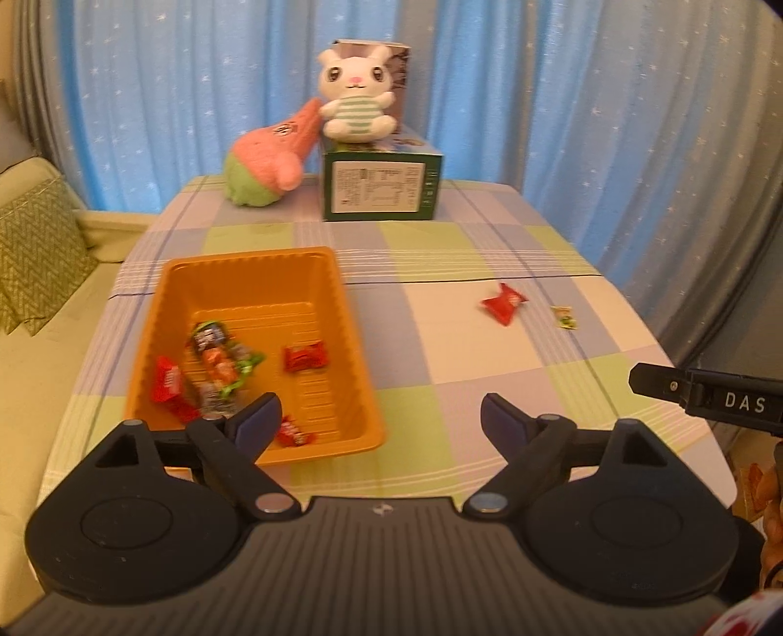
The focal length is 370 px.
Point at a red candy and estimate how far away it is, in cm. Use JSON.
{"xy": [311, 356], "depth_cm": 37.4}
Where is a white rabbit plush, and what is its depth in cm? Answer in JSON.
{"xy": [355, 84], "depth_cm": 51.5}
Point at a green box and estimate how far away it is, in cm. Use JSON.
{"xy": [384, 179], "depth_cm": 58.9}
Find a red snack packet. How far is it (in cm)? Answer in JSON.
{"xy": [501, 306], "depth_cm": 47.1}
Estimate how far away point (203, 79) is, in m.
0.766
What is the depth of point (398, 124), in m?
0.661
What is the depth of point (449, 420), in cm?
35.1
